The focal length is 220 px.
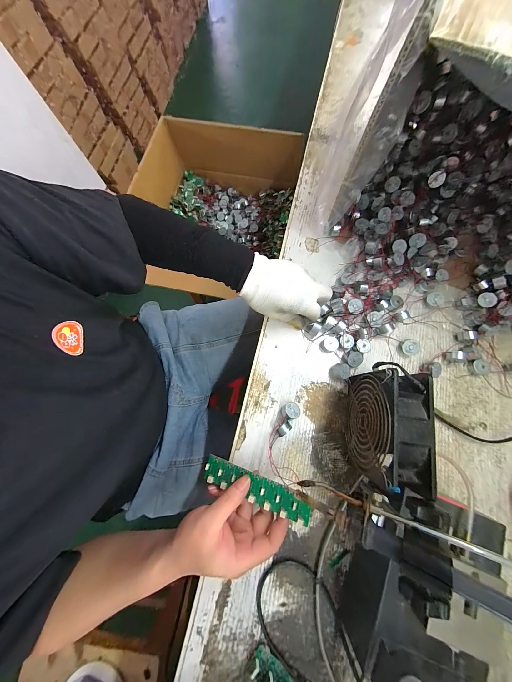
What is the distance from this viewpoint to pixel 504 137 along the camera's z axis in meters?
0.322

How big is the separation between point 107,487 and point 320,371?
0.354 meters

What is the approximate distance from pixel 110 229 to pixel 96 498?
0.358 meters

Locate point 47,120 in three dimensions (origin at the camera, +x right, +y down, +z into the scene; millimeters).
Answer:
(-700, -740, 733)

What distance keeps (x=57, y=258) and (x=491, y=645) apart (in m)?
0.539

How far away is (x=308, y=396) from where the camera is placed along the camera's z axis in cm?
33.8

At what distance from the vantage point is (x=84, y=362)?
0.852 feet

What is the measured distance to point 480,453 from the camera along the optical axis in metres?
0.320

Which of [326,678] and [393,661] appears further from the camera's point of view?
[326,678]

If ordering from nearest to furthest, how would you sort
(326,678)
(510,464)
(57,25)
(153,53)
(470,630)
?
1. (470,630)
2. (326,678)
3. (510,464)
4. (57,25)
5. (153,53)

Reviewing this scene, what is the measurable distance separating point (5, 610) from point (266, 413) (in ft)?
1.027

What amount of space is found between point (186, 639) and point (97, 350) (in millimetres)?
370

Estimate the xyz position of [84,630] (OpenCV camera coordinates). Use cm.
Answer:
(-21.3, 36.0, 27.1)

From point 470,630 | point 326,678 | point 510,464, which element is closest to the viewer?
point 470,630

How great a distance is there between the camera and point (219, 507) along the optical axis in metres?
0.245

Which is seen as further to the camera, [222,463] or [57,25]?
[57,25]

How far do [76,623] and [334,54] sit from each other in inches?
42.69

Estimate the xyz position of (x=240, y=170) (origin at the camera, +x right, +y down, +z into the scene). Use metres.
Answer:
(-0.043, -0.480, 0.614)

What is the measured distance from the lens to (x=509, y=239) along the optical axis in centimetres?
37.5

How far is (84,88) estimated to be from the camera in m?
0.884

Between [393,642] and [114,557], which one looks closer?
[393,642]

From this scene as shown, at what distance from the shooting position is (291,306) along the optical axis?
0.962ft

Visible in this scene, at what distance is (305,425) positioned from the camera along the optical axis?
1.078 ft
